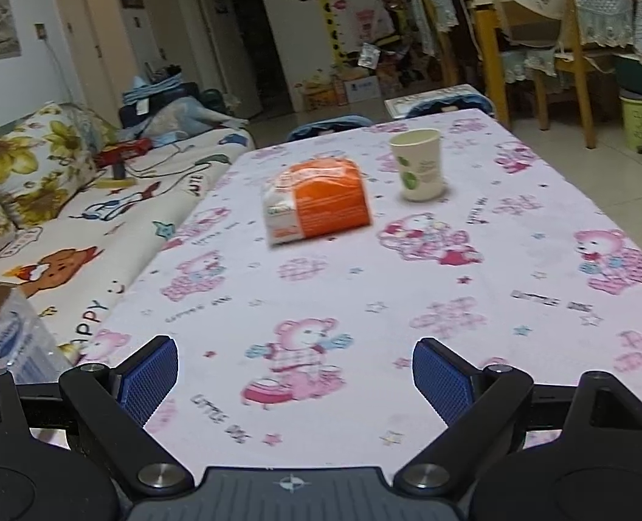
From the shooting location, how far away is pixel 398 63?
335.3 cm

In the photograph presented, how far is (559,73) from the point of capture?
1526 mm

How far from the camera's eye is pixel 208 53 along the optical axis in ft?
11.56

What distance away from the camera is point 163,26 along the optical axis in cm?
308.3

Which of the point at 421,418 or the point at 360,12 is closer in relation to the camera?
the point at 421,418

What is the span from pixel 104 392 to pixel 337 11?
3.74 meters

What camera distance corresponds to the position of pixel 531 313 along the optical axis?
0.25 metres

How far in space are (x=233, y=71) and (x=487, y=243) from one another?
4002 mm

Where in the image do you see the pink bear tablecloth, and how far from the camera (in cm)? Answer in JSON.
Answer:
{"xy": [444, 288], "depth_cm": 30.4}

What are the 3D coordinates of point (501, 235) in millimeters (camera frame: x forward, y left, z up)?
(346, -146, 19)

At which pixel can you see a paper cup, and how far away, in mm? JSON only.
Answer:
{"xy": [417, 164], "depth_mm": 416}

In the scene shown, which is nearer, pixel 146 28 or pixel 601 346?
pixel 601 346

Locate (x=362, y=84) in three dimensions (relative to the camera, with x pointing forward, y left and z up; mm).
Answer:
(3392, -338, 1391)

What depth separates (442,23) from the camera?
179.9 cm

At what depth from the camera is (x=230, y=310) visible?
34.9 centimetres

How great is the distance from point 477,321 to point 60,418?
23.8 centimetres

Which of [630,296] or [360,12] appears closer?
[630,296]

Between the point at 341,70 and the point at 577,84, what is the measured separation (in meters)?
2.32

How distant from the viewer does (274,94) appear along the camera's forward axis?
4236 millimetres
